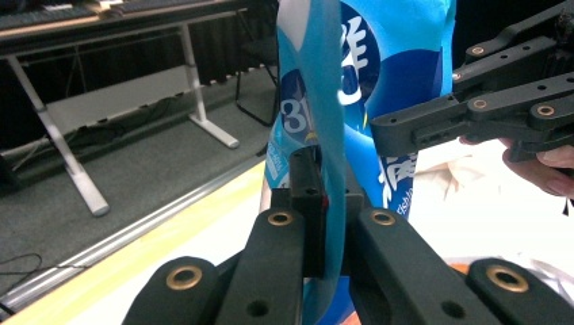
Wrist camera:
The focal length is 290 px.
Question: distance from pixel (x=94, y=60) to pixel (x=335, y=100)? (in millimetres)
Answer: Approximately 2042 millimeters

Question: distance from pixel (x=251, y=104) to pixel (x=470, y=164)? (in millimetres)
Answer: Approximately 1811 millimeters

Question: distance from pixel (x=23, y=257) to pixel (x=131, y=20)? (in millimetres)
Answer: Approximately 1004 millimeters

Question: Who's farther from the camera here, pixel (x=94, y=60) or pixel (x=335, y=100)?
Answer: Pixel (x=94, y=60)

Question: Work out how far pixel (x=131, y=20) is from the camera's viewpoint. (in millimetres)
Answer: Approximately 979 millimeters

